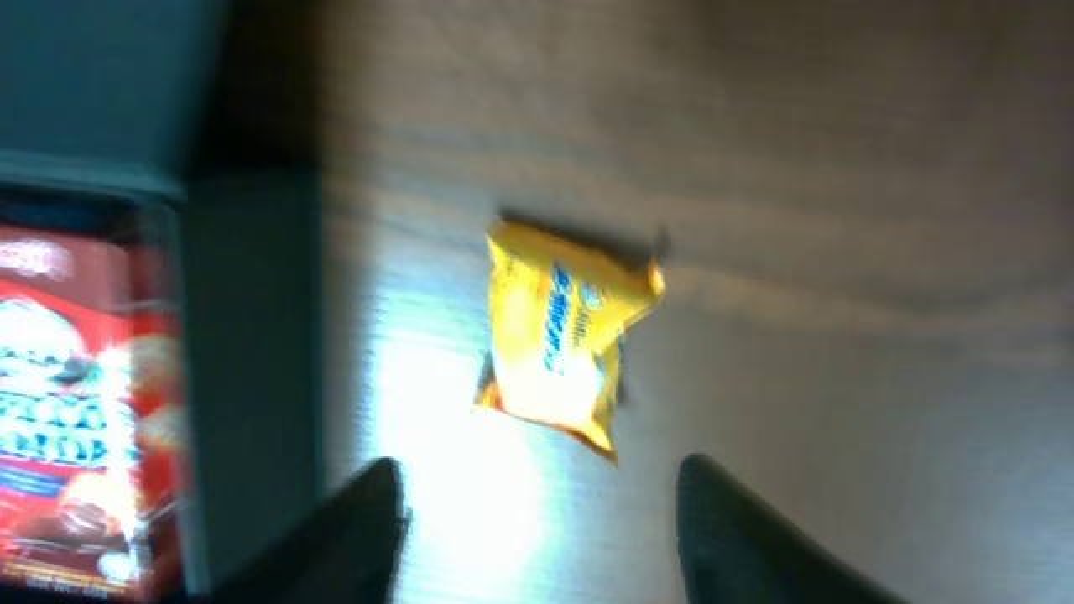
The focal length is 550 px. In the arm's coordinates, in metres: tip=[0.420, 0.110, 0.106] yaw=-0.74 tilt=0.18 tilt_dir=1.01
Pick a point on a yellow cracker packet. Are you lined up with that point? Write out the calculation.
Yellow cracker packet: pixel (568, 299)
Going straight down, the gripper lands at: (541, 338)
Error right in the image ≈ 0.008 m
Error up in the image ≈ 0.013 m
Image right, in the arm's axes = (cos(yaw), sin(yaw)) = (cos(-0.74), sin(-0.74)) = (0.738, -0.674)
Image up, in the arm's axes = (-sin(yaw), cos(yaw)) = (0.674, 0.738)
Move = error right × image right + error up × image up = 0.008 × (0.738, -0.674) + 0.013 × (0.674, 0.738) = (0.015, 0.004) m
New position = tip + move = (0.420, 0.110) + (0.015, 0.004) = (0.435, 0.114) m
Distance to move = √(0.015² + 0.004²) = 0.016 m
Lined up (within 0.02 m)? 0.016 < 0.02, so yes
